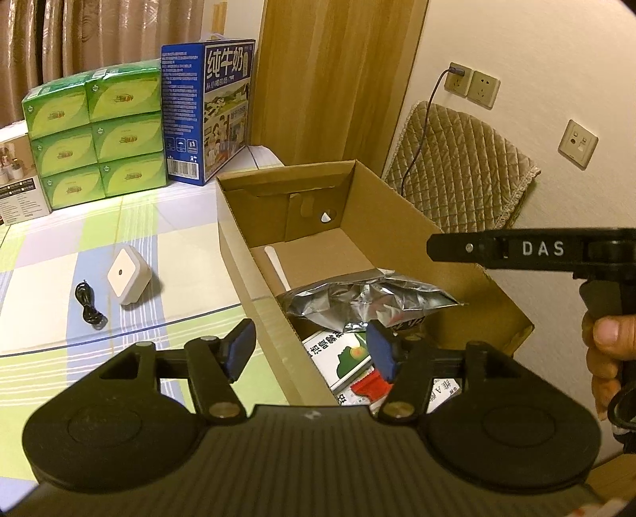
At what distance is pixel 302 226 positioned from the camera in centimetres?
45.6

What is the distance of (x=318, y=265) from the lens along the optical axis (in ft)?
1.422

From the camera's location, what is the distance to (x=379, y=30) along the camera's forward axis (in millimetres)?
630

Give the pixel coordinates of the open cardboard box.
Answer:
[243,263]

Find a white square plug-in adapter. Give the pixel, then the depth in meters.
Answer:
[129,283], 0.307 meters

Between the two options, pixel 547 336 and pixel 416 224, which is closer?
pixel 416 224

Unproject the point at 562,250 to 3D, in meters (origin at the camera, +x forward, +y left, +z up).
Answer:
(0.095, -0.109, 0.001)

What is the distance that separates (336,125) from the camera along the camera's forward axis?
794 millimetres

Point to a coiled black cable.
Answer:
(90,305)

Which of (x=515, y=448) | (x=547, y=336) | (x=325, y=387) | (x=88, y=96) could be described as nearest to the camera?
(x=515, y=448)

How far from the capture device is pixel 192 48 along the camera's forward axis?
1.206ft

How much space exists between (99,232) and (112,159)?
13.6 cm

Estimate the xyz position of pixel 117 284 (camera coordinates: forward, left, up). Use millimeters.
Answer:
(312, 243, -40)

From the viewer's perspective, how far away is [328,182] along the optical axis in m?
0.422

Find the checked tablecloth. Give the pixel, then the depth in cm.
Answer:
(80, 255), 36.4 cm

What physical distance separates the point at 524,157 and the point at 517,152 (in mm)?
20

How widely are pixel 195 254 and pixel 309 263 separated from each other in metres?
0.169

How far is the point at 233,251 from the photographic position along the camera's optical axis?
31.0 cm

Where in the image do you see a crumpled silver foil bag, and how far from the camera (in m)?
(366, 302), 0.276 m

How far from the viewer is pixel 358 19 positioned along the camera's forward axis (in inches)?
23.00

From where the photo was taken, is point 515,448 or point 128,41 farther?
point 128,41

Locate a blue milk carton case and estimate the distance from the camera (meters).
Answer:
[211,111], 0.475 meters

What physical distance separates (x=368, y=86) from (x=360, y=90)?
3.0 cm
